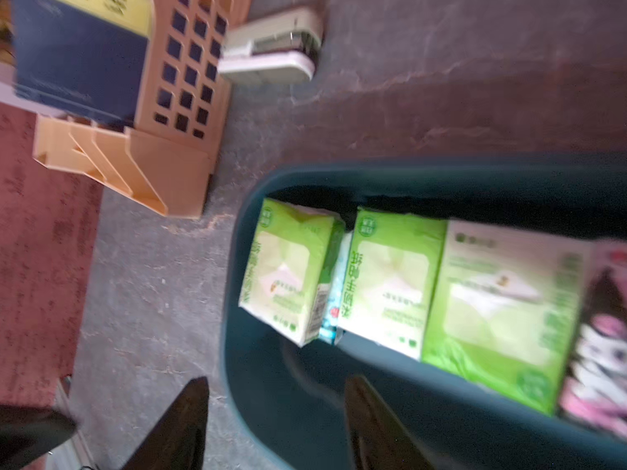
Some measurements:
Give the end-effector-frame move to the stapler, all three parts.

left: 0.004 meters, up: 0.113 meters and forward: 0.213 meters

